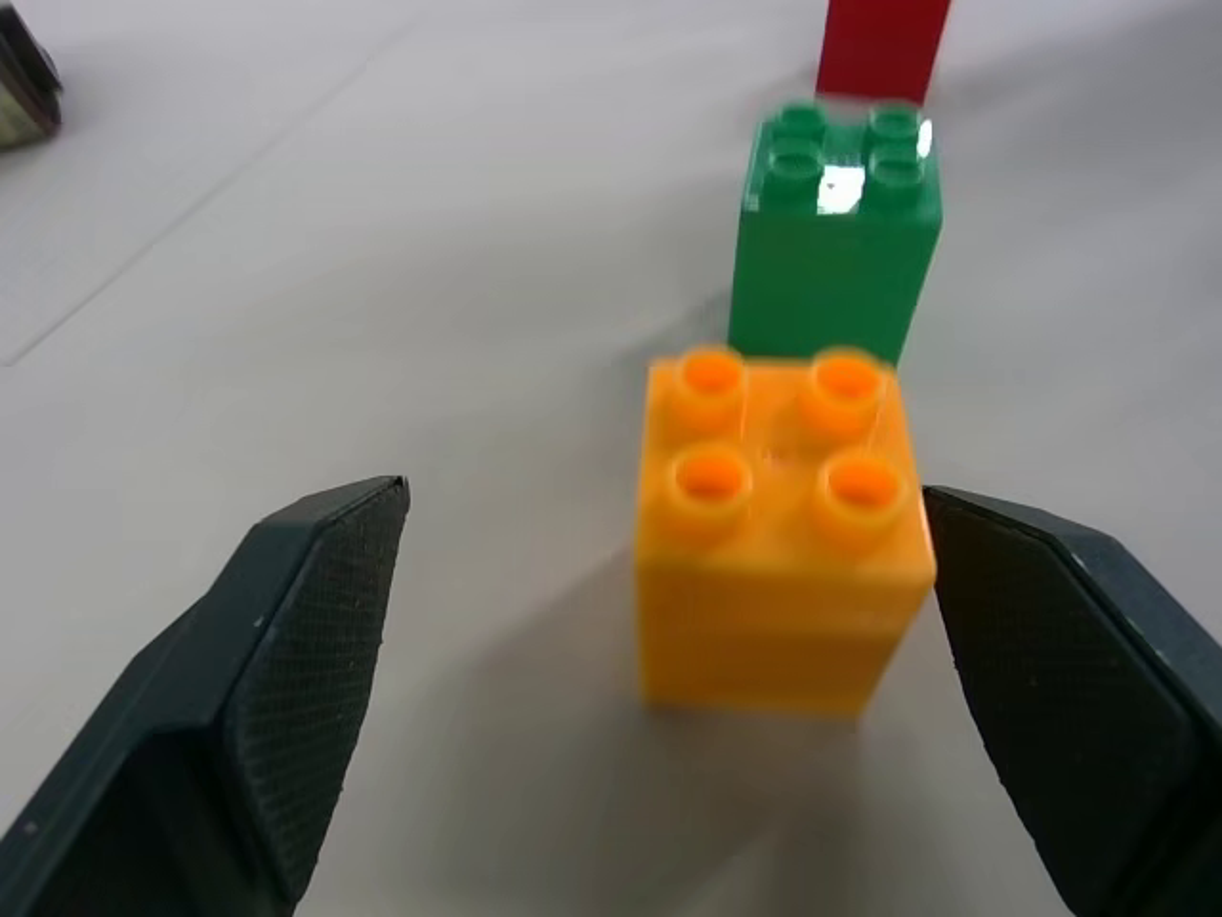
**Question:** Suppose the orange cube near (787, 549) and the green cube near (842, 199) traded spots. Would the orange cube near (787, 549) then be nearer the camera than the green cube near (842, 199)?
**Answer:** No.

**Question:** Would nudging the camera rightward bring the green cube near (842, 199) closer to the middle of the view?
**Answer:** Yes.

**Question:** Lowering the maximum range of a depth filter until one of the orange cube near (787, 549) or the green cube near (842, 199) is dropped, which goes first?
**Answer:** The green cube.

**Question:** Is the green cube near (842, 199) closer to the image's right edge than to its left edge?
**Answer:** Yes.

